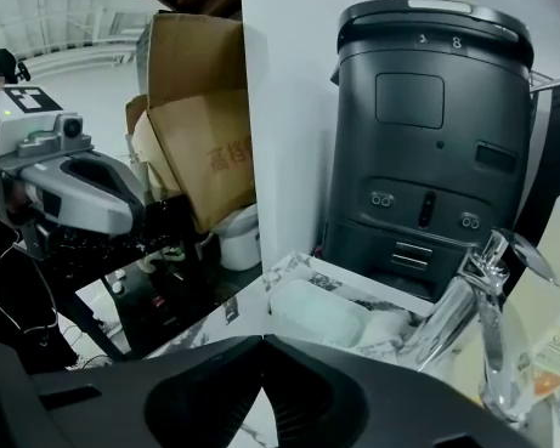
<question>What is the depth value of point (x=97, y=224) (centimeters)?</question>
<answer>9.2 cm.</answer>
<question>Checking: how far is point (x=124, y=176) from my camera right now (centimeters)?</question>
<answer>Approximately 12.3 cm.</answer>
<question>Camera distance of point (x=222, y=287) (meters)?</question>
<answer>Estimated at 0.917 m.</answer>
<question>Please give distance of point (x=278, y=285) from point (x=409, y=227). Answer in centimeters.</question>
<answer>It comes to 38.6 cm.</answer>
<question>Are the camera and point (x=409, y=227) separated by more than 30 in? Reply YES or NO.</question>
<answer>NO</answer>
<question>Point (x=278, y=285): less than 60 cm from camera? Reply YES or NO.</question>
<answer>YES</answer>
